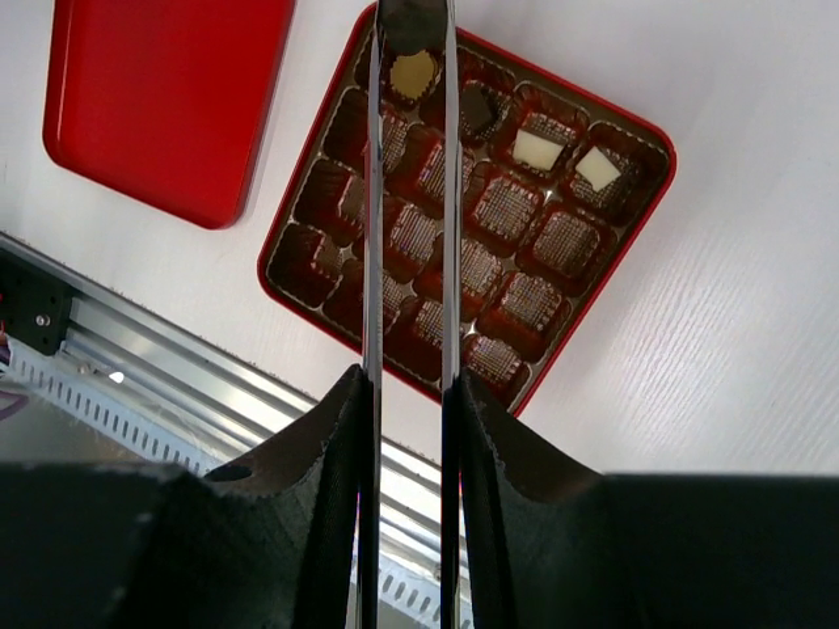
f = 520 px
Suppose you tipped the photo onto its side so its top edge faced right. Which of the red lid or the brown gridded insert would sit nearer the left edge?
the brown gridded insert
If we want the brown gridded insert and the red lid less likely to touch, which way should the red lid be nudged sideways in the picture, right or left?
left
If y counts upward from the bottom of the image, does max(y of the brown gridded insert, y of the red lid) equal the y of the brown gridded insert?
no
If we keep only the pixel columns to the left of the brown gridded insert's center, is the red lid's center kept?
yes
